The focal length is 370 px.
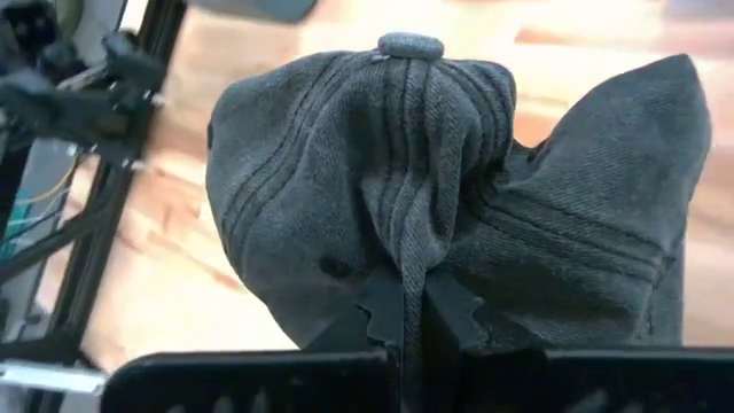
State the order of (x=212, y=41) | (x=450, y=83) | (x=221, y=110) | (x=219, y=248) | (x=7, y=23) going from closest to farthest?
(x=450, y=83), (x=221, y=110), (x=7, y=23), (x=219, y=248), (x=212, y=41)

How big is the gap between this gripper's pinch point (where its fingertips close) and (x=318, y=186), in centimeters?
3.6

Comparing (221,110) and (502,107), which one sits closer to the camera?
(502,107)

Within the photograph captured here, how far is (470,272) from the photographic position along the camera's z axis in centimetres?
11.5

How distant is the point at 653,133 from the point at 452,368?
0.333 feet

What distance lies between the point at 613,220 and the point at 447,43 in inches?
11.75

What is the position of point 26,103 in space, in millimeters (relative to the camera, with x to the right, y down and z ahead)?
(-307, -91, 326)

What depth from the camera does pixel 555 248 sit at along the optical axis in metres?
0.11

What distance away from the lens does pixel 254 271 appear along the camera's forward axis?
0.397 ft

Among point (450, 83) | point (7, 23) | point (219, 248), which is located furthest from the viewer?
point (219, 248)

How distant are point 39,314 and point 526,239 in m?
0.87

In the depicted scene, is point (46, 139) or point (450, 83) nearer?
point (450, 83)

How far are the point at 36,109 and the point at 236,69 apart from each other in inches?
9.21

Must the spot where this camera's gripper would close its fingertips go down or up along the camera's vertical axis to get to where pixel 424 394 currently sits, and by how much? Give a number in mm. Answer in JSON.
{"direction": "down", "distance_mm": 23}

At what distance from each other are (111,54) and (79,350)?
0.49 m

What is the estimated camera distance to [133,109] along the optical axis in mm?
577

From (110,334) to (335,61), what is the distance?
64.0cm

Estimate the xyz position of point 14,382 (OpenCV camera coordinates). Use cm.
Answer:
(-50.1, 24.5, 51.6)

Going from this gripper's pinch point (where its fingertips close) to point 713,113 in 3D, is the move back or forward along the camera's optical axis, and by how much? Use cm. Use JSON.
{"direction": "forward", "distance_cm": 15.2}

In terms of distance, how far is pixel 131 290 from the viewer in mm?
551

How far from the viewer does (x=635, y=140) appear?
4.45 inches

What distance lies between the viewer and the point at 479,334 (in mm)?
63

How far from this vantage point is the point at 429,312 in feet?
0.26

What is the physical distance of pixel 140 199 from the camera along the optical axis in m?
0.57

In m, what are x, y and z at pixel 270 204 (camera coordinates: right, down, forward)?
(-0.032, -0.001, 0.116)

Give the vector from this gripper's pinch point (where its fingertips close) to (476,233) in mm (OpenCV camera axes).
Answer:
(21, -10, 6)

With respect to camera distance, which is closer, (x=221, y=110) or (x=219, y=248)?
(x=221, y=110)
